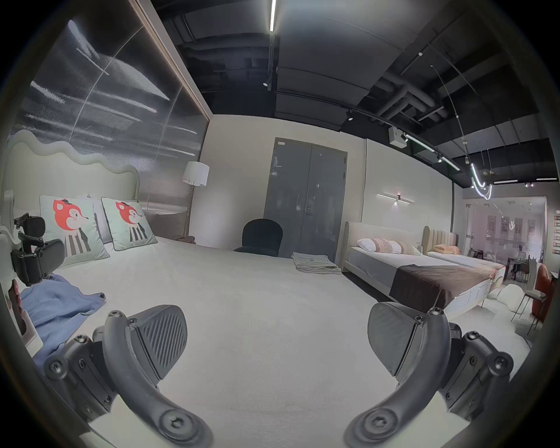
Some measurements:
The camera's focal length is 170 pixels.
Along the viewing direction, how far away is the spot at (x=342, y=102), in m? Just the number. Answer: 2.00
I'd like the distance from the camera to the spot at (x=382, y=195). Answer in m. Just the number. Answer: 2.98
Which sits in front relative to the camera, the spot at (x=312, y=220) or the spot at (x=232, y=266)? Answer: spot at (x=232, y=266)
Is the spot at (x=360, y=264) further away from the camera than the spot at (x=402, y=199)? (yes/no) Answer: no
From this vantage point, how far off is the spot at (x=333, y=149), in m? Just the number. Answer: 2.90
